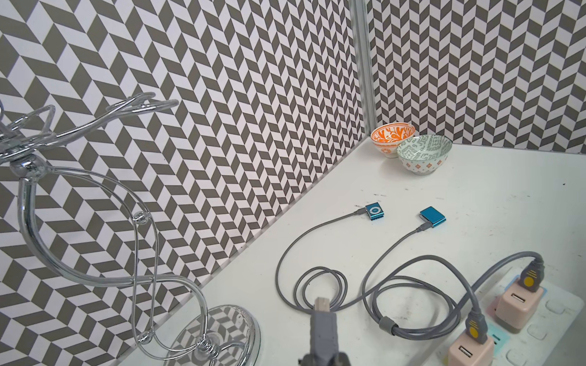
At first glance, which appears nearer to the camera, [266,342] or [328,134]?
[266,342]

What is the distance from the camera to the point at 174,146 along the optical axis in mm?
466

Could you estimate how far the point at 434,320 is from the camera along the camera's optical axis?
0.310 m

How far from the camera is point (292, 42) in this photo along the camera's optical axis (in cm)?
60.2

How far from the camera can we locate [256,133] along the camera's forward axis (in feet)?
1.885

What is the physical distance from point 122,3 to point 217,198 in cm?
29.8

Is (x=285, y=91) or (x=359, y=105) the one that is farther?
(x=359, y=105)

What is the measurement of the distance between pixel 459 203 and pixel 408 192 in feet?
0.330

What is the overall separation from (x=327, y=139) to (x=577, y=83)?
1.782 feet

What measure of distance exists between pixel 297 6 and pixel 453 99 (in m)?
0.446

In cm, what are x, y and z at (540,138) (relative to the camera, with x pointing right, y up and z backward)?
(59.7, 10.2, -58.6)

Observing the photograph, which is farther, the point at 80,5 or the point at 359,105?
the point at 359,105

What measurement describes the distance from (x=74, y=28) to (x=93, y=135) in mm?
121

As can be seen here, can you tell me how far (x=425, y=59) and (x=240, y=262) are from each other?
2.197 ft

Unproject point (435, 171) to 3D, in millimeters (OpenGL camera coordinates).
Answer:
(326, 23, -564)

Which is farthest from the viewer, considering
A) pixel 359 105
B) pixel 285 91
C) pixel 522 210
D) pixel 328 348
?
pixel 359 105

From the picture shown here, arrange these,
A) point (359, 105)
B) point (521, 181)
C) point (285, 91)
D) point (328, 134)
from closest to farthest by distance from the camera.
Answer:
1. point (521, 181)
2. point (285, 91)
3. point (328, 134)
4. point (359, 105)

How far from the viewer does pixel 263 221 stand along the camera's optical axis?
61.8 centimetres

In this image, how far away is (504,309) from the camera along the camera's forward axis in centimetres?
24.5

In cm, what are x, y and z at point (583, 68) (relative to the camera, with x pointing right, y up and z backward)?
(58.4, 21.8, -49.8)

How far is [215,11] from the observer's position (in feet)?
1.583

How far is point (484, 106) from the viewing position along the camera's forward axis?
63.7 centimetres

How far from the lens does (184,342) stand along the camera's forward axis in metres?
0.378
